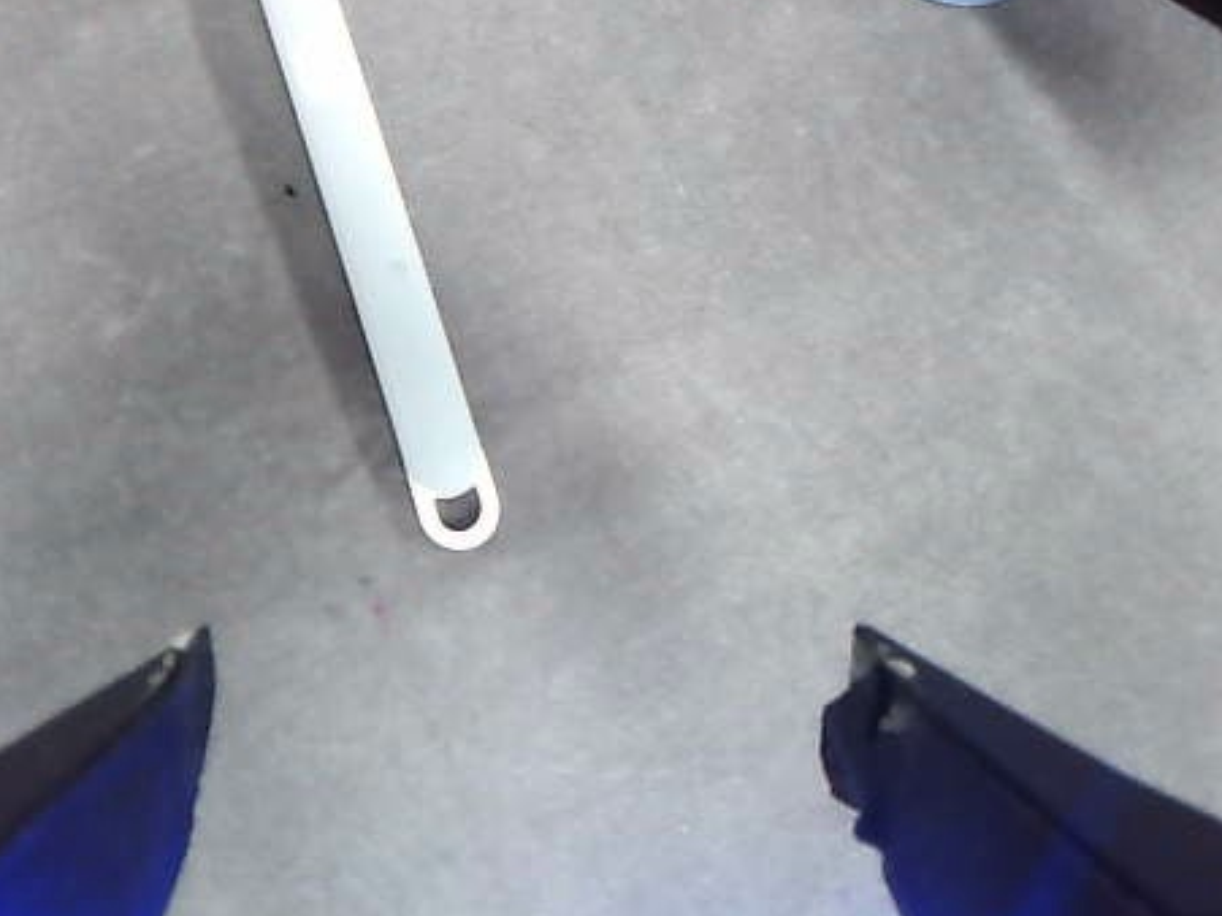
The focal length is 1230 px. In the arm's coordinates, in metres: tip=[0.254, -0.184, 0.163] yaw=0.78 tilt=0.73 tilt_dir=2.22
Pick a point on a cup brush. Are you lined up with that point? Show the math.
Cup brush: at (361, 204)
Spot straight below the gripper: (454, 789)
Gap right in the image: about -0.025 m
Gap up in the image: about 0.135 m
Image right, in the arm's axes = (cos(yaw), sin(yaw)) = (cos(0.78), sin(0.78)) = (0.711, 0.703)
Image up, in the arm's axes = (-sin(yaw), cos(yaw)) = (-0.703, 0.711)
Move = gap right * image right + gap up * image up = -0.025 * (0.711, 0.703) + 0.135 * (-0.703, 0.711) = (-0.113, 0.078) m
Goal = tip + move = (0.254, -0.184) + (-0.113, 0.078) = (0.141, -0.106) m
Distance to move = sqrt((-0.113)^2 + 0.078^2) = 0.137 m
Lined up (within 0.02 m)? 0.137 >= 0.02, so no
